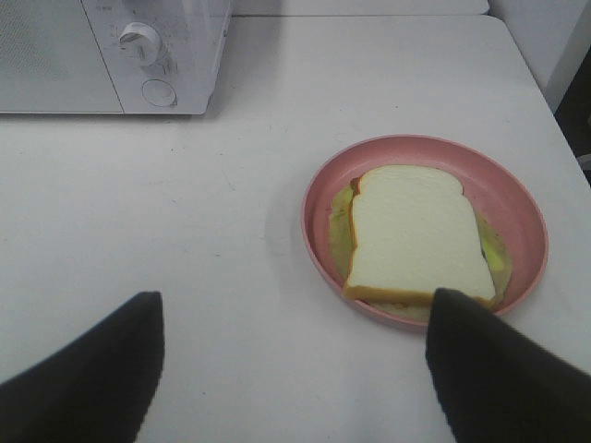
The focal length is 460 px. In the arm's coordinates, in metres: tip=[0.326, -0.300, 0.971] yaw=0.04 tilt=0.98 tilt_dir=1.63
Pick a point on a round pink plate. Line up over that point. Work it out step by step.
Round pink plate: pixel (522, 197)
Spot straight below the gripper: below the image
Error right in the image ~ 0.205 m
Error up in the image ~ 0.200 m
Image right, in the arm's axes = (cos(yaw), sin(yaw)) = (cos(0.04), sin(0.04)) = (0.999, 0.040)
Image up, in the arm's axes = (-sin(yaw), cos(yaw)) = (-0.040, 0.999)
Move = error right * image right + error up * image up = 0.205 * (0.999, 0.040) + 0.200 * (-0.040, 0.999) = (0.197, 0.208) m
Goal = tip + move = (0.326, -0.300) + (0.197, 0.208) = (0.523, -0.092) m
Distance to move = sqrt(0.197**2 + 0.208**2) = 0.286 m
Lined up to begin with (within 0.02 m)? 0.286 >= 0.02, so no
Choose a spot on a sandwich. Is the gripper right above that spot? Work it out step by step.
Sandwich: pixel (416, 234)
Spot straight below the gripper: below the image
Error right in the image ~ 0.097 m
Error up in the image ~ 0.146 m
Image right, in the arm's axes = (cos(yaw), sin(yaw)) = (cos(0.04), sin(0.04)) = (0.999, 0.040)
Image up, in the arm's axes = (-sin(yaw), cos(yaw)) = (-0.040, 0.999)
Move = error right * image right + error up * image up = 0.097 * (0.999, 0.040) + 0.146 * (-0.040, 0.999) = (0.091, 0.150) m
Goal = tip + move = (0.326, -0.300) + (0.091, 0.150) = (0.417, -0.150) m
Distance to move = sqrt(0.091**2 + 0.150**2) = 0.175 m
Lined up (within 0.02 m)? 0.175 >= 0.02, so no
